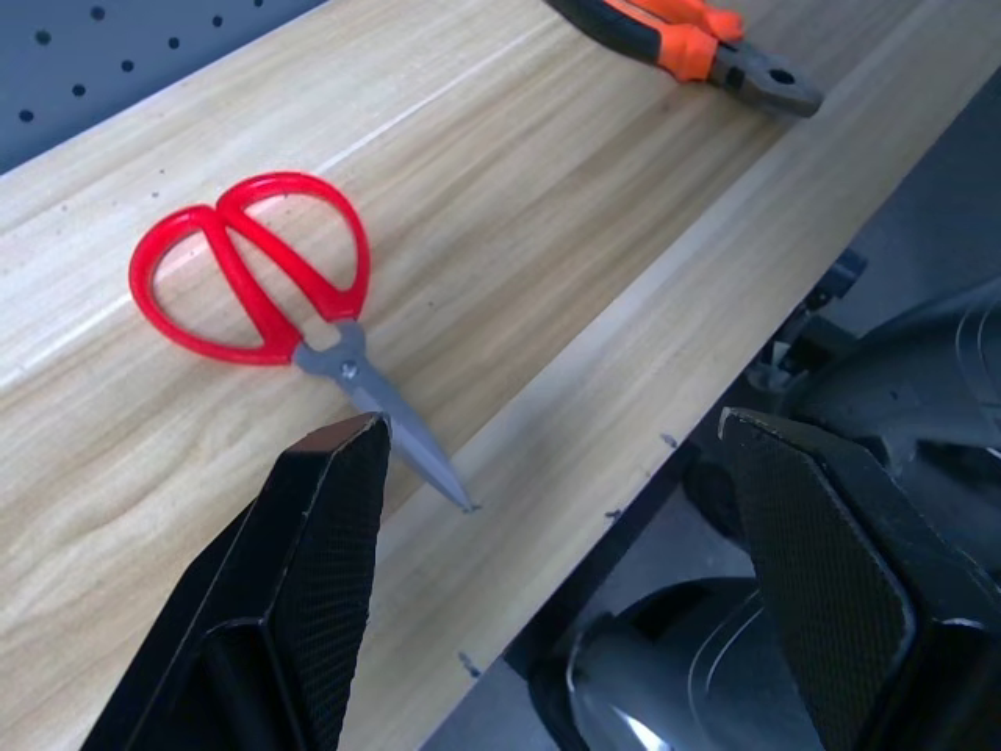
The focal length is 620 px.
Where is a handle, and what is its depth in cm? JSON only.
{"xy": [335, 304], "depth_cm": 23.5}
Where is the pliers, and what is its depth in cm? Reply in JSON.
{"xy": [685, 38], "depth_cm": 29.4}
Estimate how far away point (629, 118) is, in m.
0.295
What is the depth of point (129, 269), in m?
0.250
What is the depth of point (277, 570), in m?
0.065
